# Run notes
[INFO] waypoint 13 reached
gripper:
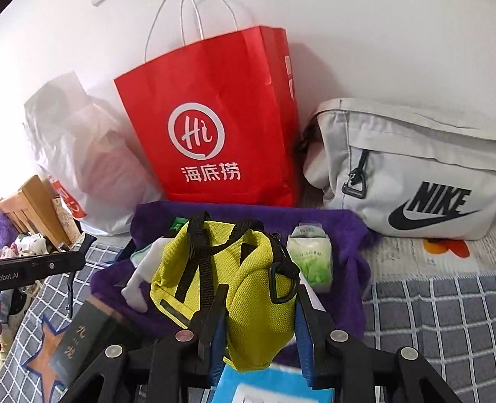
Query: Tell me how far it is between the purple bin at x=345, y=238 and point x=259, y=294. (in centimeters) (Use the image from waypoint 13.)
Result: 20.0 cm
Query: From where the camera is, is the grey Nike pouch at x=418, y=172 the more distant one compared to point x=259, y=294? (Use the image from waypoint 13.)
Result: yes
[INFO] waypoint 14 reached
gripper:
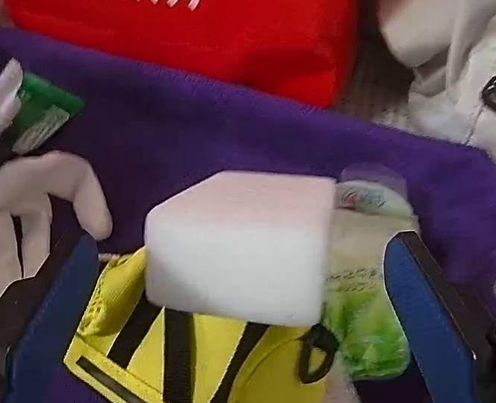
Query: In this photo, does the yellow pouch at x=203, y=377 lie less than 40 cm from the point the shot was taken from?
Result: yes
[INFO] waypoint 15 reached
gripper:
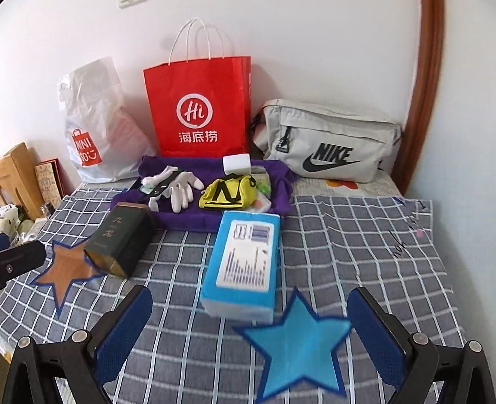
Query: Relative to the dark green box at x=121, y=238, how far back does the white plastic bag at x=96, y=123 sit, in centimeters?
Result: 10.3 cm
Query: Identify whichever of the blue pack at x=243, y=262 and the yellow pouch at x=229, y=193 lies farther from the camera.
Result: the yellow pouch
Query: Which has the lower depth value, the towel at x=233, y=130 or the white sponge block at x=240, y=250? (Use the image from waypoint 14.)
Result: the white sponge block
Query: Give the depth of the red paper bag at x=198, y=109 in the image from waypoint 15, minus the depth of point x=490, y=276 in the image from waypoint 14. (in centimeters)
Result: 31.3 cm
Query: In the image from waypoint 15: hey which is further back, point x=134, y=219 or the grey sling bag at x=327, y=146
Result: the grey sling bag at x=327, y=146
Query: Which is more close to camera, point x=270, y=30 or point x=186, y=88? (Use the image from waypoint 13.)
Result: point x=270, y=30
